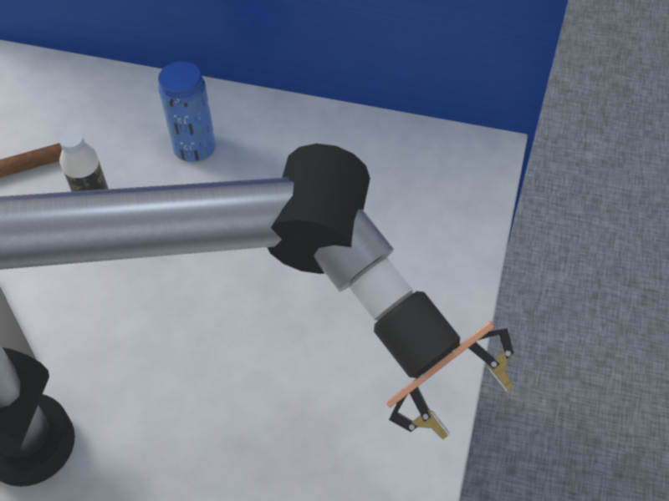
If I'm looking through this camera, how far away is the jar at pixel column 186, row 111?
(a) 207 centimeters
(b) 122 centimeters
(c) 351 centimeters
(d) 596 centimeters
b

Which of the two, the bottle at pixel column 80, row 163 or the spot at column 574, row 431, is further from the camera?
(a) the spot at column 574, row 431
(b) the bottle at pixel column 80, row 163
a

Range to the spot at column 135, row 179?
(a) 129 centimeters
(b) 53 centimeters
(c) 82 centimeters
a

the spot at column 630, row 119 or the spot at column 180, row 26 nearer to camera
(a) the spot at column 630, row 119
(b) the spot at column 180, row 26
b

Would you say the spot at column 7, row 408 or the spot at column 149, row 188 is farther from the camera?
(a) the spot at column 149, row 188
(b) the spot at column 7, row 408
b

